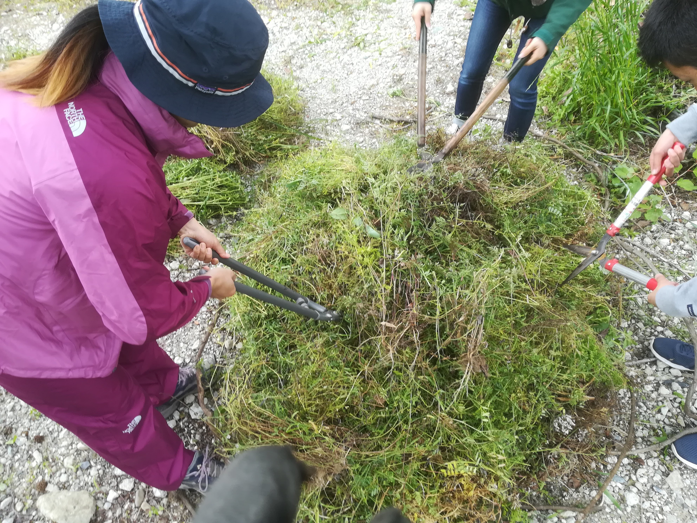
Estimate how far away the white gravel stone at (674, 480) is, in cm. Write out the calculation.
Endpoints: (671, 472), (677, 490)
True size ≈ 8.6 cm
Size in the image = sqrt((677 - 671)^2 + (490 - 472)^2) = 19 px
Focal length ≈ 390 px
Distance = focal length * true size / size in the image = 390 * 8.6 / 19 = 176.5 cm
